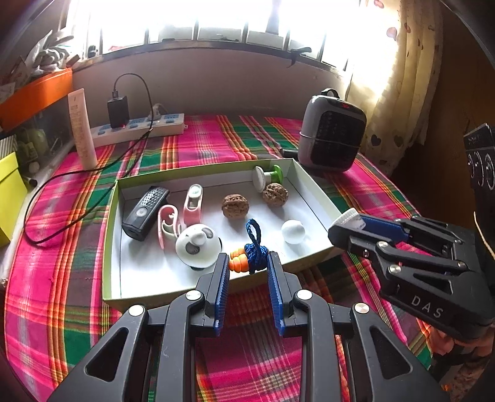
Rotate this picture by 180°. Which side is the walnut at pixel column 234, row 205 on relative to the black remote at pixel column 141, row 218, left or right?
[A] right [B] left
B
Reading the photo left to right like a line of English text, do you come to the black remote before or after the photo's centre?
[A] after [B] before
B
